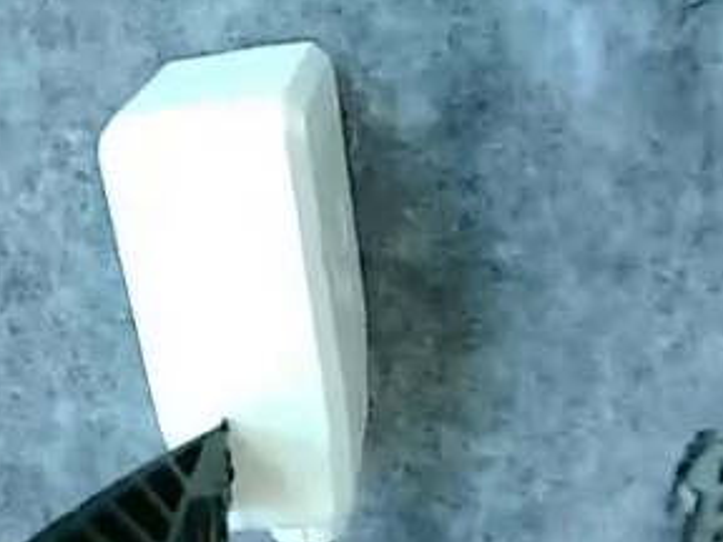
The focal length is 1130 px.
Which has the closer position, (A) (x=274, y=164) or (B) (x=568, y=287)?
(A) (x=274, y=164)

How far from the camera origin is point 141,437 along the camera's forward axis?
0.15m

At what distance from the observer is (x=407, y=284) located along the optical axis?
140mm

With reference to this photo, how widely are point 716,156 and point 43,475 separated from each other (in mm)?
95

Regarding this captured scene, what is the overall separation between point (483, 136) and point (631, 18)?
0.02m

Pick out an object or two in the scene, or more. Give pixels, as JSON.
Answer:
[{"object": "white plug", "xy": [232, 274]}]

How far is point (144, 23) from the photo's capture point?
131 millimetres

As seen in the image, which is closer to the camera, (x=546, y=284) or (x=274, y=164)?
(x=274, y=164)

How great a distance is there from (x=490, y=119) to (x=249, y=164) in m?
0.03

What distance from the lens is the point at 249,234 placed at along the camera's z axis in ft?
0.37

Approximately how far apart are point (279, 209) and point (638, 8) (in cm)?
4.6

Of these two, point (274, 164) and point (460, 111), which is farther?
point (460, 111)

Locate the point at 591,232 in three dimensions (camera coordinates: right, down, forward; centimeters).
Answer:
(2.7, -0.5, 13.6)

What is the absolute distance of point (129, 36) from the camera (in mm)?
132

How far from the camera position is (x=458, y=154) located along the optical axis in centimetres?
13.4

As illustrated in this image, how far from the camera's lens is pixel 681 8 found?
0.416ft

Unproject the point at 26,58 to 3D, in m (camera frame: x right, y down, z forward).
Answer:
(-0.040, -0.025, 0.133)

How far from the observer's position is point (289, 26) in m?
0.13
